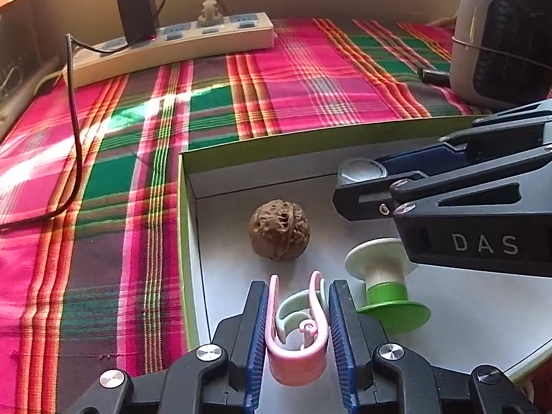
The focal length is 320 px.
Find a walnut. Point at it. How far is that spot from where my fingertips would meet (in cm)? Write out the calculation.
Where the fingertips would meet: at (297, 292), depth ≈ 13.1 cm
Walnut: at (279, 230), depth ≈ 13.9 cm
Forward = object depth - fingertip depth = 13.9 - 13.1 = 0.8 cm
Right of the fingertips ≈ -0.7 cm
Down from the fingertips ≈ -2.5 cm
Distance = sqrt(forward^2 + right^2 + down^2) = sqrt(0.8^2 + (-0.7)^2 + (-2.5)^2) = 2.7 cm
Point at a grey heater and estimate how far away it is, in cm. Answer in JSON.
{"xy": [502, 62], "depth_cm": 22.2}
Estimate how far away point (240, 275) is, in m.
0.15
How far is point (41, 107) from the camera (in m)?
0.27
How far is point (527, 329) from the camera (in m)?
0.13
